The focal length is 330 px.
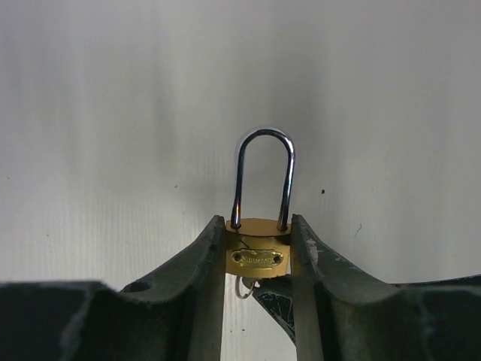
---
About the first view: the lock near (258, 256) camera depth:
0.14 meters
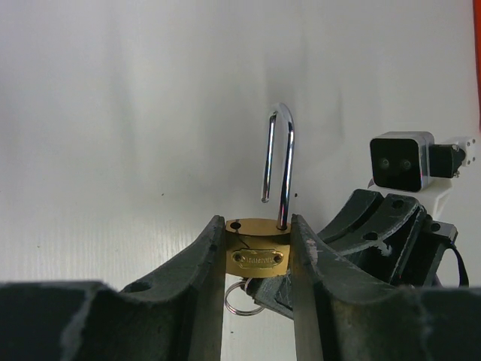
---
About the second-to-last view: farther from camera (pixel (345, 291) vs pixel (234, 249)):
Pixel (234, 249)
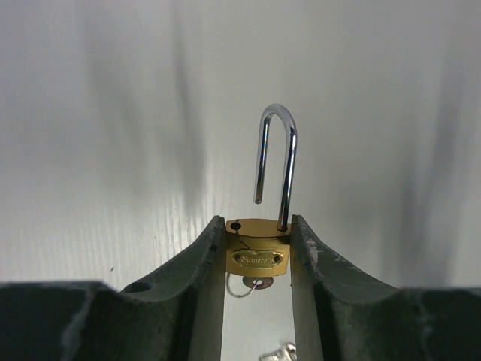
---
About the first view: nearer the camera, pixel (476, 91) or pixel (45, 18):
Pixel (45, 18)
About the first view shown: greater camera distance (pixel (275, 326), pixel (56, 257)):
Pixel (275, 326)
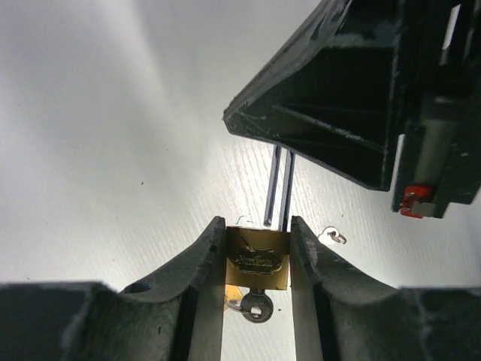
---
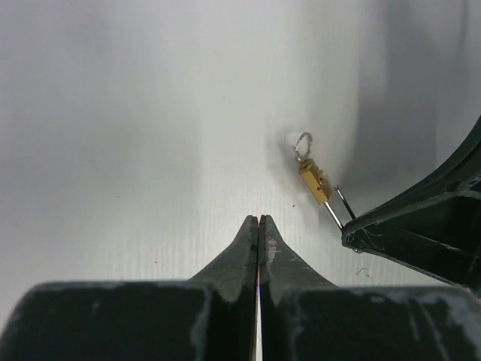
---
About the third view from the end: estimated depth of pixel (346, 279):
0.08 meters
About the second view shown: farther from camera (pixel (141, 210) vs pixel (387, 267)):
Pixel (141, 210)
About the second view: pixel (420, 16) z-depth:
0.45 meters
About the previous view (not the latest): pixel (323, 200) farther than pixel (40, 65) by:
0.05 meters
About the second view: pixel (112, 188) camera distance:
0.29 meters
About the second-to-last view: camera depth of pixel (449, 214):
0.31 meters
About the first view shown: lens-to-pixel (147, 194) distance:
0.28 meters
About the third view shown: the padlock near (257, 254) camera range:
0.15 meters
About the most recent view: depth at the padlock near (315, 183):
0.24 meters
